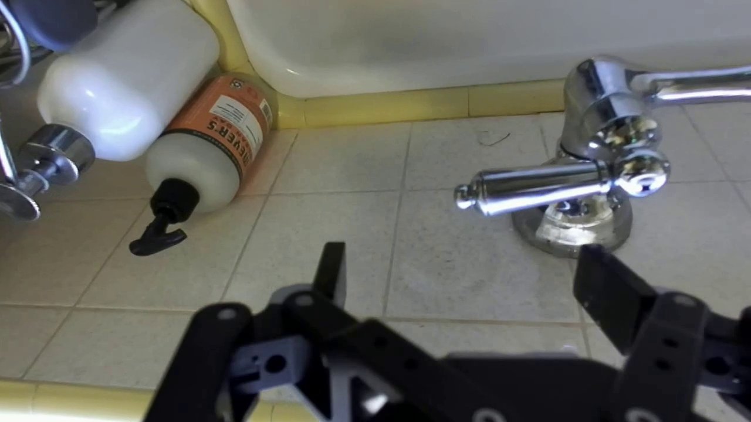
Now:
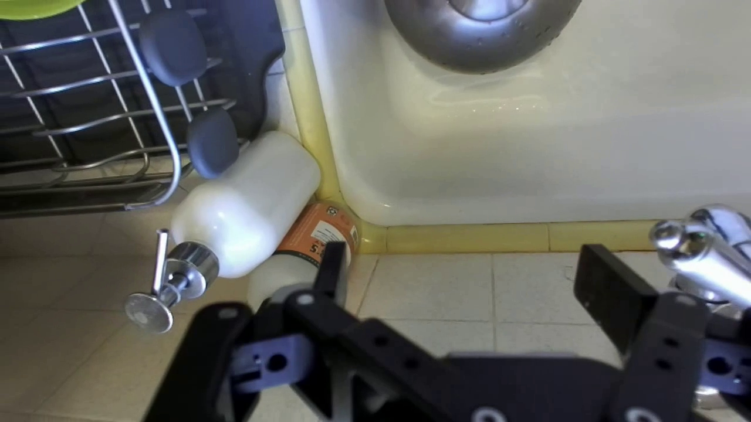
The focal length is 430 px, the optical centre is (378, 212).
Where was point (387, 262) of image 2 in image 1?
[306, 137]
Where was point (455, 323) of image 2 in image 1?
[364, 194]
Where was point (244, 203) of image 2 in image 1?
[113, 79]
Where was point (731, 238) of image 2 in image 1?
[604, 90]
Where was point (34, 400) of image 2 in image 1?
out of view
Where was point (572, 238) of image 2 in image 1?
[493, 101]
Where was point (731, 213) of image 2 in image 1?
[612, 63]
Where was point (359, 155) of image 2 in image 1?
[265, 18]
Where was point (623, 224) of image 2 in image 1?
[543, 84]
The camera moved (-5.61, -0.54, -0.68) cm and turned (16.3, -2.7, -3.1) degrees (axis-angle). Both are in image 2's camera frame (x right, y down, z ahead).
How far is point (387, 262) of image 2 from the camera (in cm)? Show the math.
Match in image 1: (306, 137)
Lens distortion: small
With the camera's turn undone = (306, 137) rotated by (-16.3, 2.7, 3.1) degrees = (328, 257)
Parallax in x = 328 - 387 = -59 px
Pixels from centre = 328 - 378 = -50 px
Depth = (focal length * move right - pixels from centre * move ahead) / parallax = (430 * (-5.61) - (-50) * (-0.68)) / (-59) = (-2412.3 - 34) / (-59) = -2446.3 / (-59) = 41.5 cm
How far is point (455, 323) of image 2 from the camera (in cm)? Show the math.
Match in image 1: (364, 194)
Lens distortion: small
With the camera's turn undone = (364, 194) rotated by (-16.3, 2.7, 3.1) degrees = (382, 318)
Parallax in x = 382 - 455 = -73 px
Pixels from centre = 382 - 378 = 4 px
Depth = (focal length * move right - pixels from centre * move ahead) / parallax = (430 * (-5.61) - 4 * (-0.68)) / (-73) = (-2412.3 - (-2.72)) / (-73) = -2409.58 / (-73) = 33.0 cm
